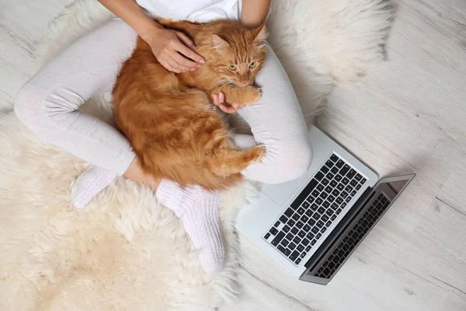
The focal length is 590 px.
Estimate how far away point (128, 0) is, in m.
1.31
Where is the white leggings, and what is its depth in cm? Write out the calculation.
Position in the image: (113, 148)
Edge pixels: (22, 89), (306, 134)
Size in the image = sqrt((306 - 22)^2 + (134 - 89)^2) = 288 px
Real size ≈ 65.2 cm
Distance = focal length * real size / size in the image = 590 * 65.2 / 288 = 133.6 cm
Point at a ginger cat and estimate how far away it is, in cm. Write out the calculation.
Position in the image: (188, 106)
Edge pixels: (160, 176), (225, 21)
Size in the image = sqrt((225 - 160)^2 + (176 - 21)^2) = 168 px
Real size ≈ 36.7 cm
Distance = focal length * real size / size in the image = 590 * 36.7 / 168 = 128.9 cm
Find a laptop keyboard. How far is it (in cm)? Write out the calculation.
Position in the image: (314, 209)
Edge pixels: (279, 251), (350, 166)
Size in the image = sqrt((350 - 279)^2 + (251 - 166)^2) = 111 px
Real size ≈ 26.9 cm
Distance = focal length * real size / size in the image = 590 * 26.9 / 111 = 143.0 cm
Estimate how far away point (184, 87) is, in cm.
131.6
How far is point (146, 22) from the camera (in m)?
1.30
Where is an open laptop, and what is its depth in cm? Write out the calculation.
Position in the image: (320, 212)
Edge pixels: (262, 249), (413, 175)
Size in the image = sqrt((413 - 262)^2 + (249 - 175)^2) = 168 px
Real size ≈ 41.0 cm
Distance = focal length * real size / size in the image = 590 * 41.0 / 168 = 144.0 cm
